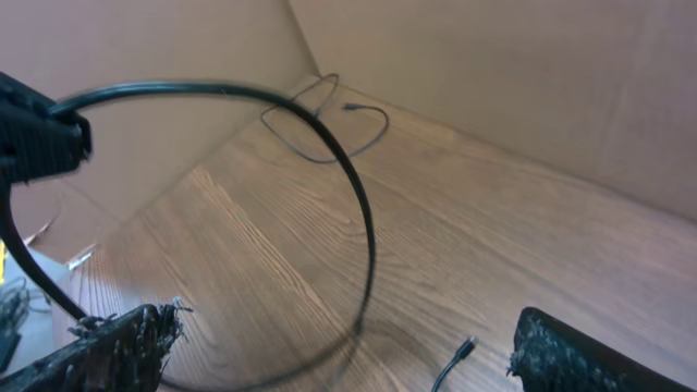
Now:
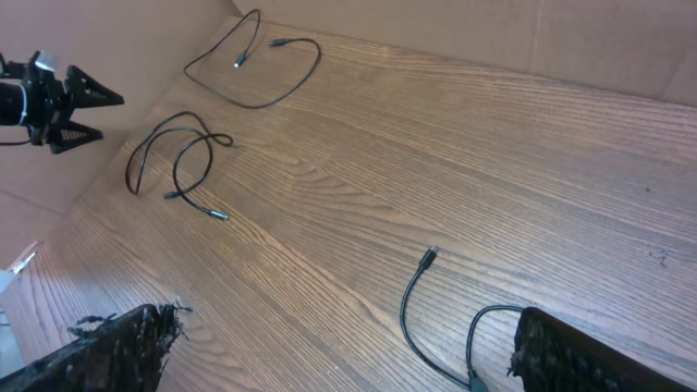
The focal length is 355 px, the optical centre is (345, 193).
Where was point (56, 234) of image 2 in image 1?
[113, 240]
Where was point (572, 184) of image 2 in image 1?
[629, 306]
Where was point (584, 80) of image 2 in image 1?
[651, 201]
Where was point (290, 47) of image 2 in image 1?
[360, 113]
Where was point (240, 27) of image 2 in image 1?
[317, 86]
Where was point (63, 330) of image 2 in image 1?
hidden
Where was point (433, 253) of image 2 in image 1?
[472, 344]
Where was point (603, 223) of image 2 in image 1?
[663, 357]
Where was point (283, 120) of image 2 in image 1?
[343, 179]
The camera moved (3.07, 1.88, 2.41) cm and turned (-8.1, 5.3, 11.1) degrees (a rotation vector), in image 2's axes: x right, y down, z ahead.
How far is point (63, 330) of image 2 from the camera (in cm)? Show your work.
Same point in image 1: hidden, so can't triangulate
Depth ≈ 61.6 cm
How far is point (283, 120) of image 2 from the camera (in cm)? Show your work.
Same point in image 1: (343, 179)
Lens distortion: small
With the camera's turn undone = (343, 179) rotated by (8.1, -5.3, -11.1) degrees = (302, 132)
Parallax in x = 302 - 283 = 19 px
Pixels from centre = 302 - 345 = -43 px
Depth = (focal length × move right - pixels from centre × move ahead) / parallax = (355 × 3.07 - (-43) × 2.41) / 19 = (1089.85 - (-103.63)) / 19 = 1193.48 / 19 = 62.8 cm
